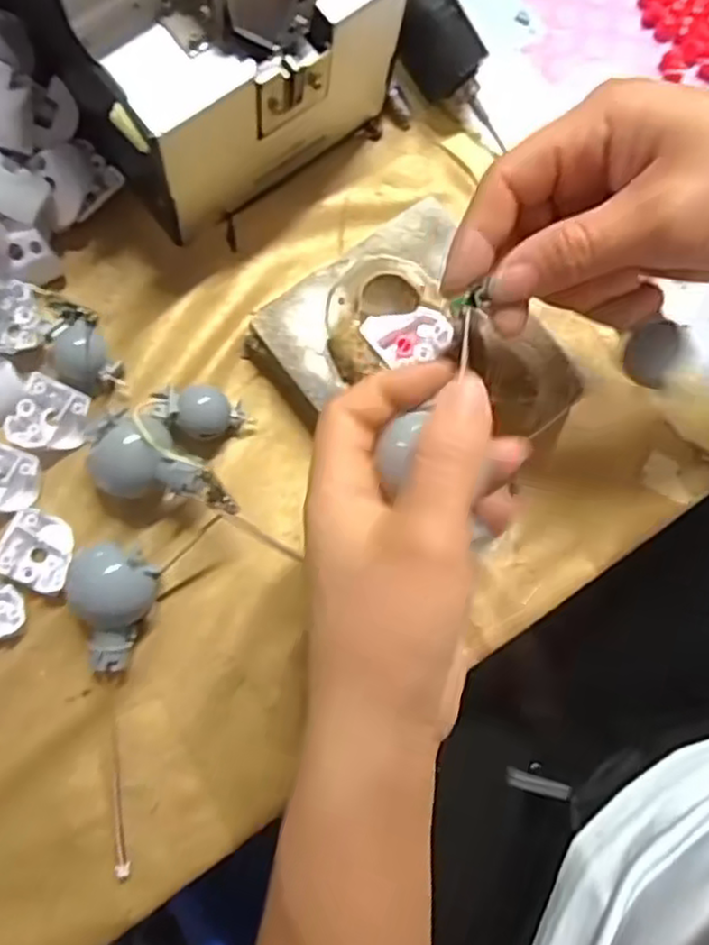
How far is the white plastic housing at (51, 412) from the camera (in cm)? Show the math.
Endpoints: (15, 405), (86, 439)
Physical size ~ 3.5 cm
Size in pixels = sqrt((86 - 15)**2 + (439 - 405)**2) = 79 px
Focal length ~ 700 px
Distance = focal length * physical size / size in pixels = 700 * 3.5 / 79 = 31.0 cm
